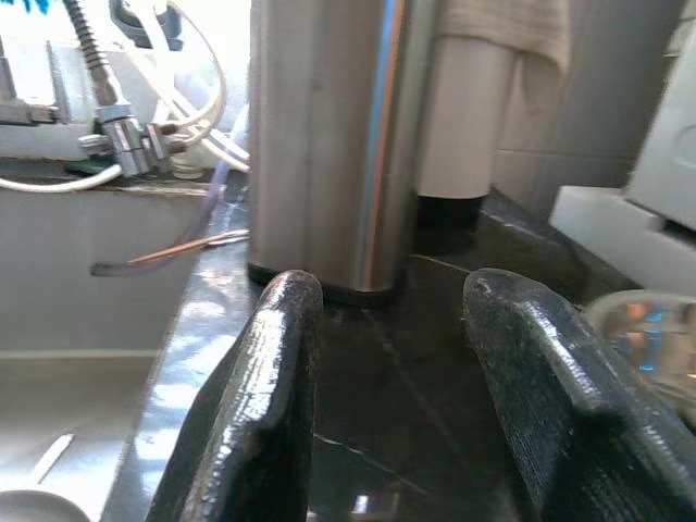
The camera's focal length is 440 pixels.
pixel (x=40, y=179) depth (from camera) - 46 cm
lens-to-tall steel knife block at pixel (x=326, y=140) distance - 26 cm
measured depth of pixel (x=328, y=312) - 28 cm
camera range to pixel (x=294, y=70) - 25 cm
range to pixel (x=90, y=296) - 52 cm
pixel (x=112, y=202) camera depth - 47 cm
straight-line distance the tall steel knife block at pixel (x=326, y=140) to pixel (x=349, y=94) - 3 cm
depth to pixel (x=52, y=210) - 47 cm
